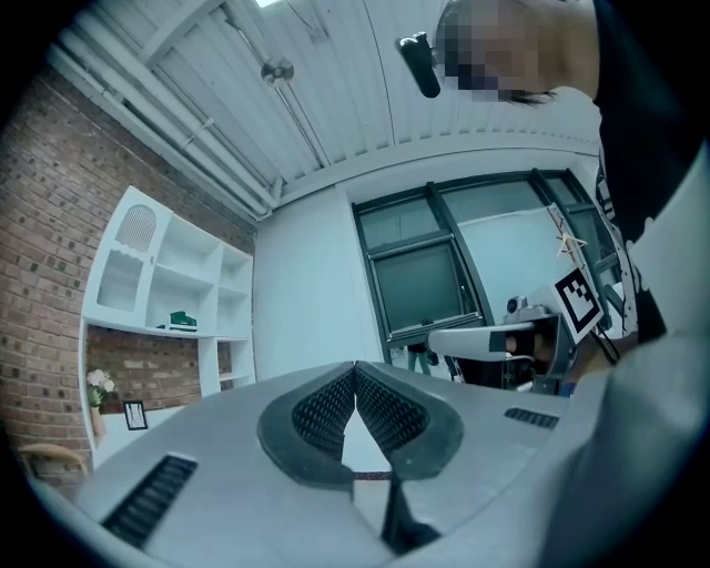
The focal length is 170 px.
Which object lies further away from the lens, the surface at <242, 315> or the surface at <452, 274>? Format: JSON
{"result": "surface at <452, 274>"}

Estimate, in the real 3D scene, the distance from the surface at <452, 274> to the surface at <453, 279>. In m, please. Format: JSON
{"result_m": 0.04}

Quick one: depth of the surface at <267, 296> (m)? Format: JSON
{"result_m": 1.48}

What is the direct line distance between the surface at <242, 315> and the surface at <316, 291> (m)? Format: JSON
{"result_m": 0.61}

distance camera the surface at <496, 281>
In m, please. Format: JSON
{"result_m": 1.29}

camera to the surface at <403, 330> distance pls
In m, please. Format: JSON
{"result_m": 1.47}

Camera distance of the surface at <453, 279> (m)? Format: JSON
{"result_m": 1.49}

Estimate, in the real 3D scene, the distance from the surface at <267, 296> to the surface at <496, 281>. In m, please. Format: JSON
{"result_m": 2.16}

